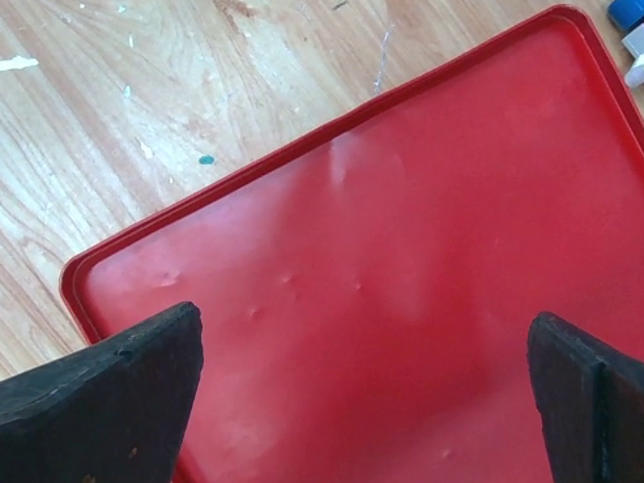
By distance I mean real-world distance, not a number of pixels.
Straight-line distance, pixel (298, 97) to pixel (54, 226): twelve centimetres.
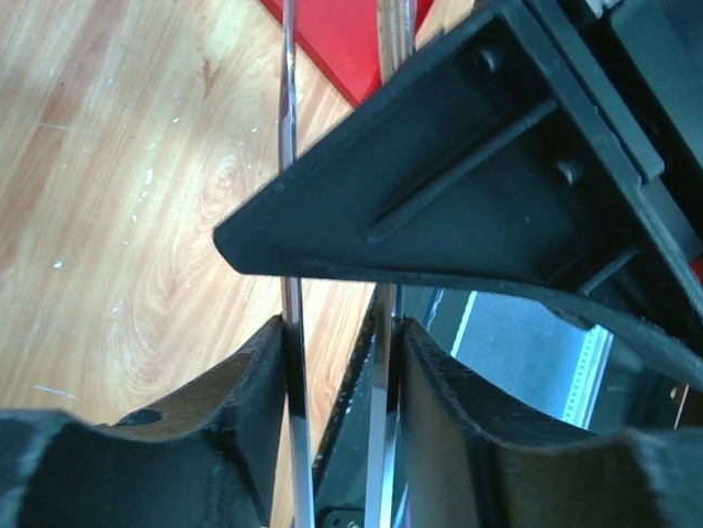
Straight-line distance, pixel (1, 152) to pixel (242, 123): fourteen centimetres.
